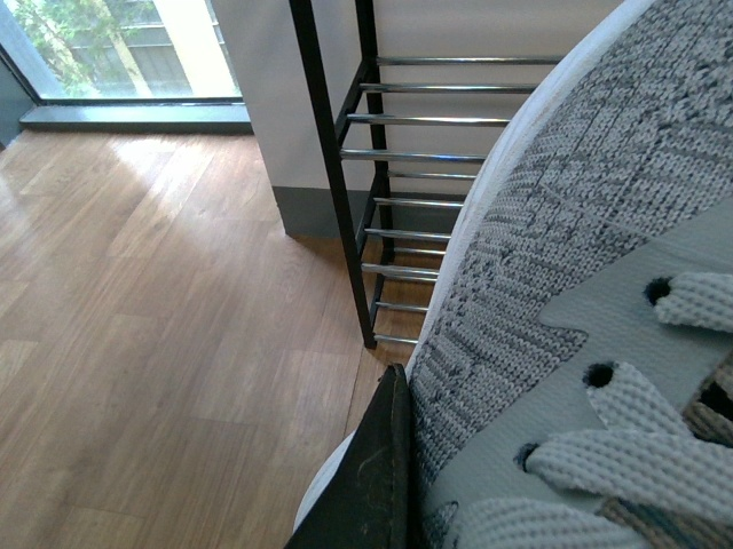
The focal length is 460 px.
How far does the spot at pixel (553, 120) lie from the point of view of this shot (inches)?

4 inches

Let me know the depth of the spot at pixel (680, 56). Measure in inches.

3 inches

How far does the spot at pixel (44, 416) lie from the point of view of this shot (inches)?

28 inches

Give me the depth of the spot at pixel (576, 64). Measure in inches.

4 inches

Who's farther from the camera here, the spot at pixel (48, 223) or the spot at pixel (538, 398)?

the spot at pixel (48, 223)

